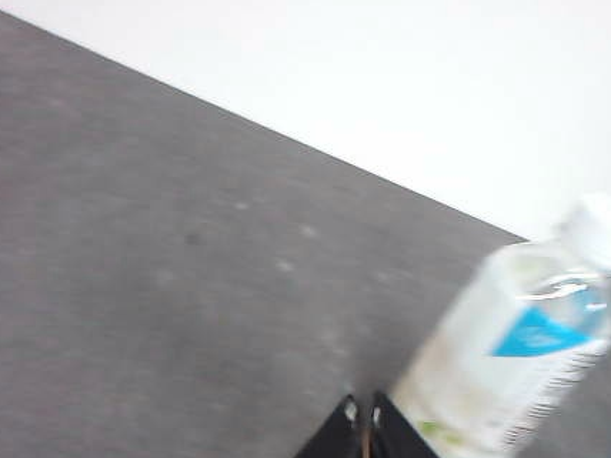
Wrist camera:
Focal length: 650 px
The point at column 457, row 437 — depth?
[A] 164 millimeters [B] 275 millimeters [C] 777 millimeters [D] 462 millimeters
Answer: B
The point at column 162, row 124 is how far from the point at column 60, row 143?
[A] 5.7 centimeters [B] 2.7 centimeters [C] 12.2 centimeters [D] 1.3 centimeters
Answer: C
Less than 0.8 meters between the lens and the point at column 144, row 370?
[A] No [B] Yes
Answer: B
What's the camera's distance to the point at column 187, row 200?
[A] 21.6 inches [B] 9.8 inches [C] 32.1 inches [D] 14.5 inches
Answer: A
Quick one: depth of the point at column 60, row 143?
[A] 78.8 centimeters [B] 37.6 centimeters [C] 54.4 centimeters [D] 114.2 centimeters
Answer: C
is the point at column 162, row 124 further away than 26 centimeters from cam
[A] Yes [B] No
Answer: A
